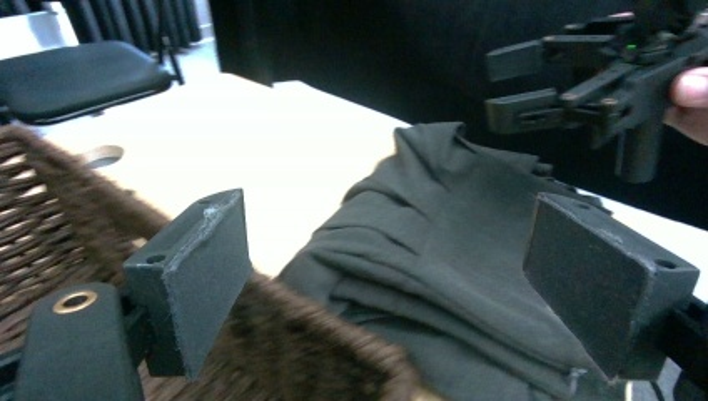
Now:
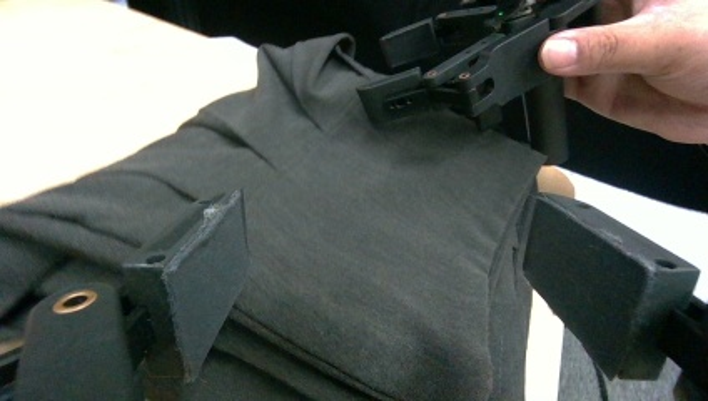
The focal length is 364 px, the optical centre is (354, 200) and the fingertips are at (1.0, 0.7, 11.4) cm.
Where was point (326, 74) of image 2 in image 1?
[451, 153]
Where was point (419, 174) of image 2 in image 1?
[524, 225]
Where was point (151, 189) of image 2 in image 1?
[375, 236]
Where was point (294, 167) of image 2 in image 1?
[441, 220]
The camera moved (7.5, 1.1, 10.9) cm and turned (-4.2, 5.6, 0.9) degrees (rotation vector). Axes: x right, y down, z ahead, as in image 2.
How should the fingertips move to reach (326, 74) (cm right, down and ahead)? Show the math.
In image 1: (451, 153)
Lens distortion: small
Without the rotation = (451, 153) rotated by (4.2, -5.6, -0.9) degrees = (414, 126)
Parallax in x = 414 - 326 = 88 px
Pixels from centre = 414 - 354 = 60 px
Depth = (focal length * move right - pixels from centre * move ahead) / parallax = (364 * 7.5 - 60 * 10.9) / 88 = (2730 - 654) / 88 = 2076 / 88 = 23.6 cm
Right of the camera = (x - centre x) * depth / focal length = (326 - 354) * 23.6 / 364 = -1.8 cm
Down from the camera = (y - centre y) * depth / focal length = (74 - 200) * 23.6 / 364 = -8.2 cm
Offset = (right, down, depth) - fingertips = (-1.8, -8.2, 23.6) - (1.0, 0.7, 11.4) = (-2.8, -8.9, 12.2) cm
Is that point where the fingertips would close? no
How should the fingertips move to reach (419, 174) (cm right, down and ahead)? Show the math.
In image 1: (524, 225)
Lens distortion: small
Without the rotation = (524, 225) rotated by (4.2, -5.6, -0.9) degrees = (482, 196)
Parallax in x = 482 - 419 = 63 px
Pixels from centre = 482 - 354 = 128 px
Depth = (focal length * move right - pixels from centre * move ahead) / parallax = (364 * 7.5 - 128 * 10.9) / 63 = (2730 - 1395.2) / 63 = 1334.8 / 63 = 21.2 cm
Right of the camera = (x - centre x) * depth / focal length = (419 - 354) * 21.2 / 364 = 3.8 cm
Down from the camera = (y - centre y) * depth / focal length = (174 - 200) * 21.2 / 364 = -1.5 cm
Offset = (right, down, depth) - fingertips = (3.8, -1.5, 21.2) - (1.0, 0.7, 11.4) = (2.8, -2.2, 9.8) cm
Is that point where the fingertips would close? no
